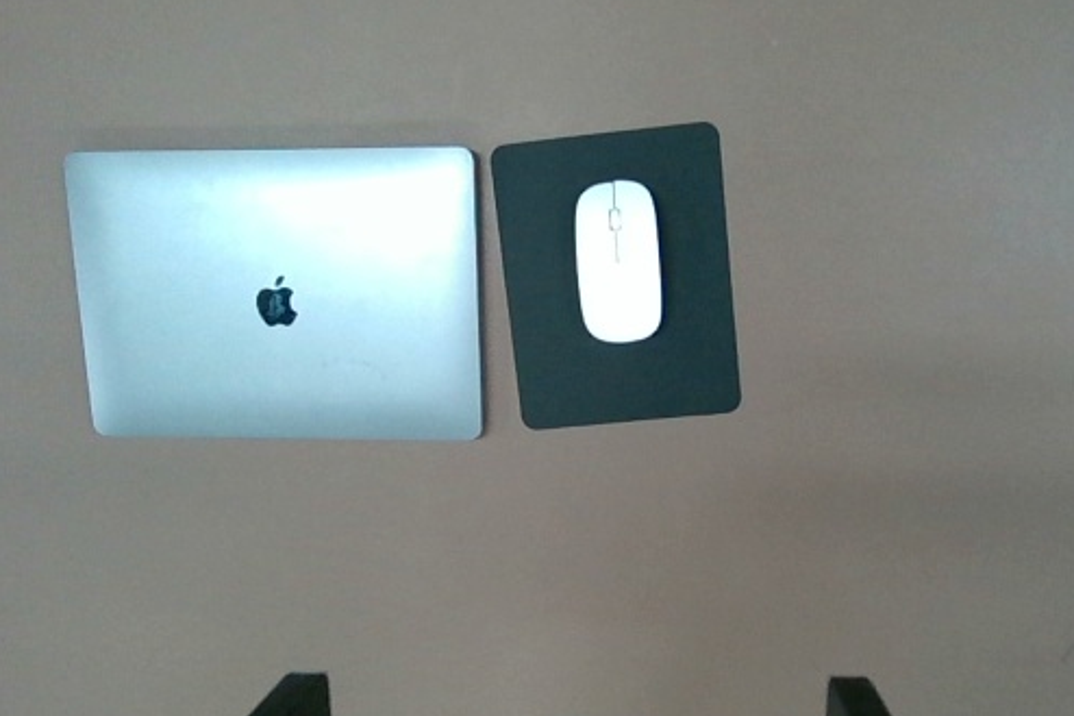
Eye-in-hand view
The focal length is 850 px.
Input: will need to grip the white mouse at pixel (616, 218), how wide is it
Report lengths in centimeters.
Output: 5.9 centimeters.
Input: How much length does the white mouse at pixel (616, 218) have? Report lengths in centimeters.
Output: 11.4 centimeters.
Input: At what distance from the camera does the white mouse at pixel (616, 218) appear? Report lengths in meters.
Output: 0.595 meters.
